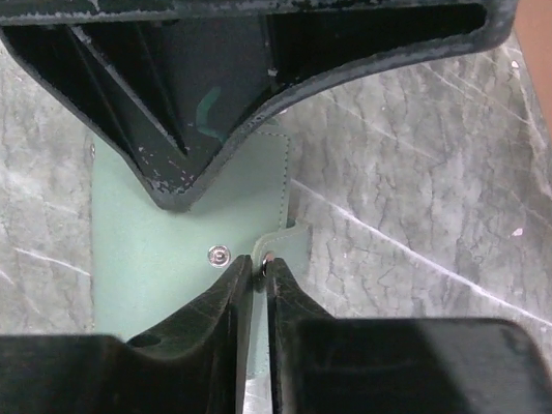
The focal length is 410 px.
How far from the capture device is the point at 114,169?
6.09 inches

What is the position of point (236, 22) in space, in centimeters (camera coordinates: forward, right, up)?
(7.8, -0.7, 3.5)

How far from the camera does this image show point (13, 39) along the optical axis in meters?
0.09

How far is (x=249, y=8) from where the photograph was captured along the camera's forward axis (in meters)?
0.06

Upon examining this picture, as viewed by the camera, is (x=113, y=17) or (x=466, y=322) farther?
(x=113, y=17)

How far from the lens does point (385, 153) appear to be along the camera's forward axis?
7.27 inches

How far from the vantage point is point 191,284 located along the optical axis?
0.16 meters

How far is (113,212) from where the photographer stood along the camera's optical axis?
0.15 metres

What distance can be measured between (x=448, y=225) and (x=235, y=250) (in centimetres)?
10.4

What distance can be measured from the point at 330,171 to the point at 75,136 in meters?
0.11

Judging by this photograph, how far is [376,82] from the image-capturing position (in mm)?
180

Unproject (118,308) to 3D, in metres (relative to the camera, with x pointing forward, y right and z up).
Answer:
(0.159, -0.062, -0.040)

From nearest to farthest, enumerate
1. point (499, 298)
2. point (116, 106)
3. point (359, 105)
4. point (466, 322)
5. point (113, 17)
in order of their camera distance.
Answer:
point (466, 322), point (113, 17), point (116, 106), point (359, 105), point (499, 298)

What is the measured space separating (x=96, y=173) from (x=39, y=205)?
0.106ft

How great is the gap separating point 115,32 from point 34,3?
15 millimetres

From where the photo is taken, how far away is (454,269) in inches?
7.73

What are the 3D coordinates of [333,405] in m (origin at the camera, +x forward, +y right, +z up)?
(0.030, 0.004, -0.015)

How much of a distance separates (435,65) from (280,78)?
0.437 feet

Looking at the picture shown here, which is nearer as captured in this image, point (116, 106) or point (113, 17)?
point (113, 17)

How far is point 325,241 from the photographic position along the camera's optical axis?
0.610 ft

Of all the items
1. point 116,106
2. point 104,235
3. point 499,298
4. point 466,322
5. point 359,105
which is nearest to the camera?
point 466,322

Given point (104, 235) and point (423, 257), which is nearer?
point (104, 235)

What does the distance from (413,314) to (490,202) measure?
0.214 ft
